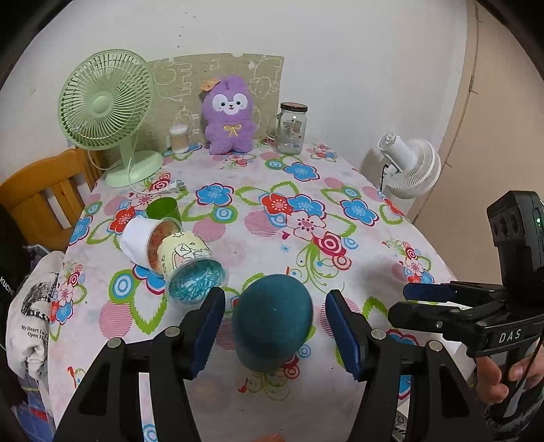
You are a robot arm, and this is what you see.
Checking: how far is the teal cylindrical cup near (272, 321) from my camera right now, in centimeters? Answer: 12.2
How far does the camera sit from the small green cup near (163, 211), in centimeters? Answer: 29.0
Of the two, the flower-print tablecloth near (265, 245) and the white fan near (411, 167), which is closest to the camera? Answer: flower-print tablecloth
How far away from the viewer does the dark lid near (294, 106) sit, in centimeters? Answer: 45.0
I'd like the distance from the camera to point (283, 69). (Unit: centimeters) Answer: 47.8
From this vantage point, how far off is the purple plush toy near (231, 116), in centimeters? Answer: 45.7
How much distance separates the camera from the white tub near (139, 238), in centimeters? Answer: 21.4
